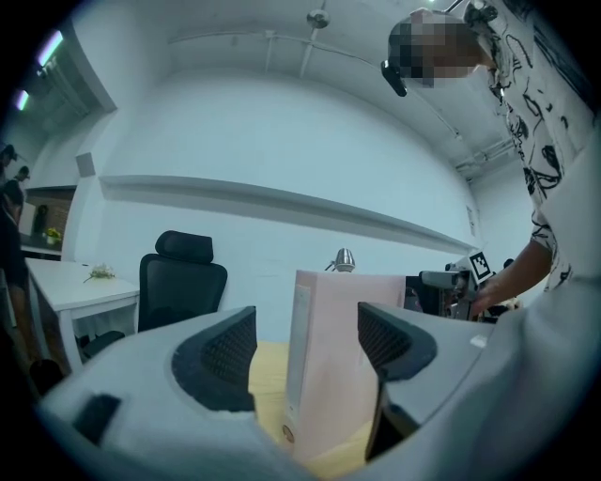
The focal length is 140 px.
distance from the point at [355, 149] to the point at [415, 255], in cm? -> 118.3 centimetres
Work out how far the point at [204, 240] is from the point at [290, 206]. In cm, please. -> 59.9 centimetres
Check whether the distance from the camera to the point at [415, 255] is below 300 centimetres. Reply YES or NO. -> YES
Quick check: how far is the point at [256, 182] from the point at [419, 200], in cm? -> 149.3 centimetres
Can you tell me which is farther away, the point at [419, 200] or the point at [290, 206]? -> The point at [419, 200]
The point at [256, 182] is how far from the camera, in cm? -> 78.6 centimetres
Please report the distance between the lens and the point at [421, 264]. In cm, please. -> 125.0 centimetres
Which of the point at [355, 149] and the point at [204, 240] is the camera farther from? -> The point at [355, 149]
